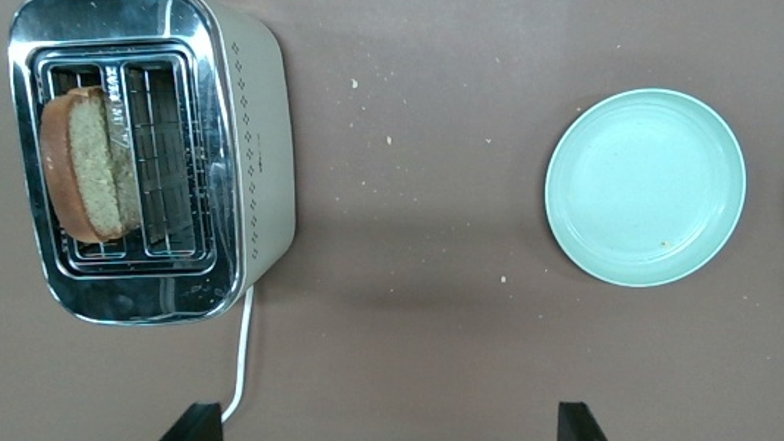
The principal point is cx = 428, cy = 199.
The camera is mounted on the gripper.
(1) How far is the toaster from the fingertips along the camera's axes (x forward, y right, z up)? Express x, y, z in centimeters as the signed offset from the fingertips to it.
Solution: (22.5, -15.6, 15.2)
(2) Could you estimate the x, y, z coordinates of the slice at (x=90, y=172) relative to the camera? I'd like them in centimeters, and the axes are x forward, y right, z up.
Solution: (37.2, -22.3, 1.8)
